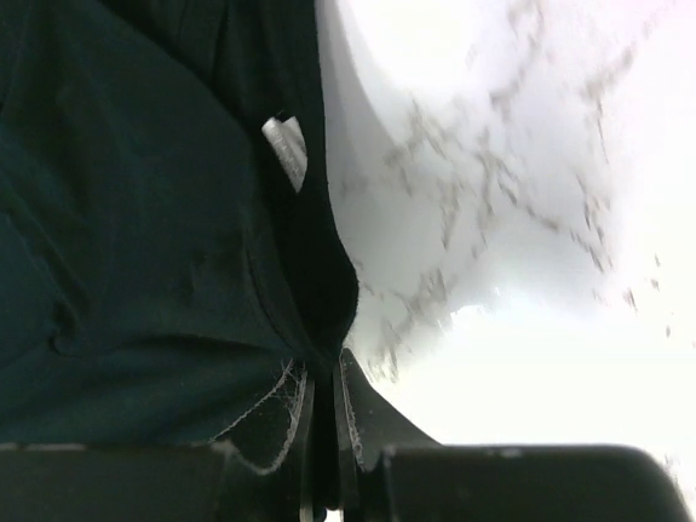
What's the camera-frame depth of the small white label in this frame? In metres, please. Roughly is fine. 0.19 metres
